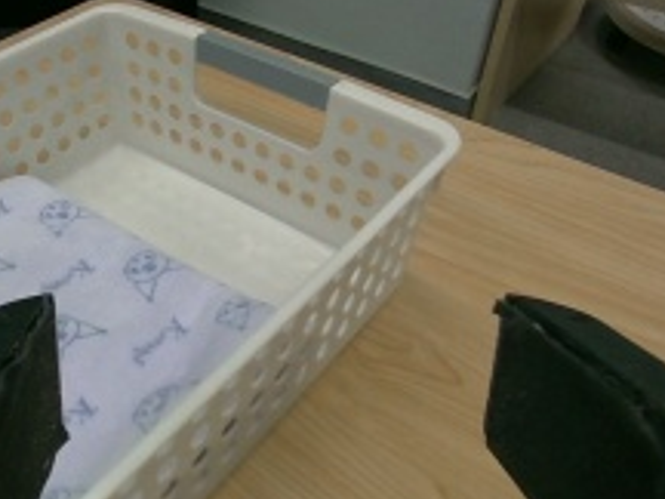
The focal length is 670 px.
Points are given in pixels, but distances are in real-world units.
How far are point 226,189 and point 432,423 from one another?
0.17 metres

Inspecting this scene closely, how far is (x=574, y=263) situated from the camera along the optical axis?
355 millimetres

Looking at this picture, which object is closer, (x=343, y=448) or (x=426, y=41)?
(x=343, y=448)

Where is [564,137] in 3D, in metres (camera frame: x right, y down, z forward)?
(0.477, -0.233, 1.526)

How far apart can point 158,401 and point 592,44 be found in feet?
6.04

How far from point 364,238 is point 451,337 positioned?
101 mm

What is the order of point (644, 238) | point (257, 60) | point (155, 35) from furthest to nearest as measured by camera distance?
point (644, 238), point (155, 35), point (257, 60)

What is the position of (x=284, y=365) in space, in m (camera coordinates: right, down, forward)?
(-0.017, 0.039, 0.226)

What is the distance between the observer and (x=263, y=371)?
0.685ft

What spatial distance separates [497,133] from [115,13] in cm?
23.7

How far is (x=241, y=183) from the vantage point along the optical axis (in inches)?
13.96

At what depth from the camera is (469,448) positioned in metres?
0.27

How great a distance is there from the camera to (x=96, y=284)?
0.905ft

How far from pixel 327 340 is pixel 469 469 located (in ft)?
0.24

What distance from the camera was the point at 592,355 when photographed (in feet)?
0.27

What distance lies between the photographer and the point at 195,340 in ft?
0.85

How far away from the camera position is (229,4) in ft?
5.28

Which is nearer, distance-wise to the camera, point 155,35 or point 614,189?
point 155,35

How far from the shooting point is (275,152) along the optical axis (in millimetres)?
333

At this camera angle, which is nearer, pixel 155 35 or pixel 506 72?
pixel 155 35

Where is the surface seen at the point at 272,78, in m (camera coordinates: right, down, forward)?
(-0.029, -0.078, 0.313)

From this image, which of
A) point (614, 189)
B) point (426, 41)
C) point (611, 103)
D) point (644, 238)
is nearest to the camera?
point (644, 238)

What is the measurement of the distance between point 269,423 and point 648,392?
0.19 meters
